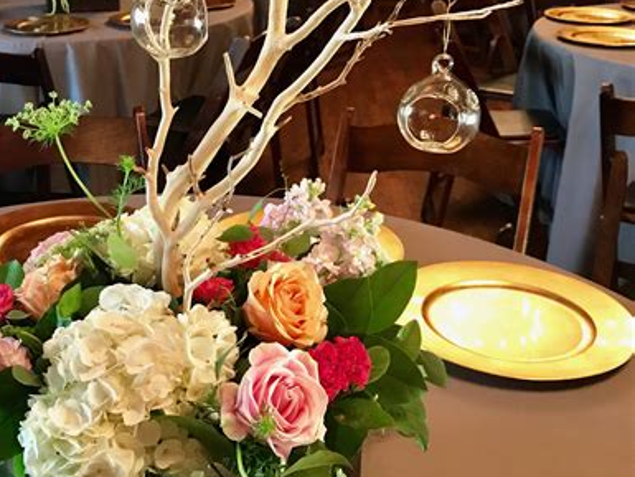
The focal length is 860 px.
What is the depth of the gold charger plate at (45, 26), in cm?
325.8
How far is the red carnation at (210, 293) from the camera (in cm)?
80.3
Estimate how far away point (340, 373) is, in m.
0.730
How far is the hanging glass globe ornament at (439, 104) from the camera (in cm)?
114.4
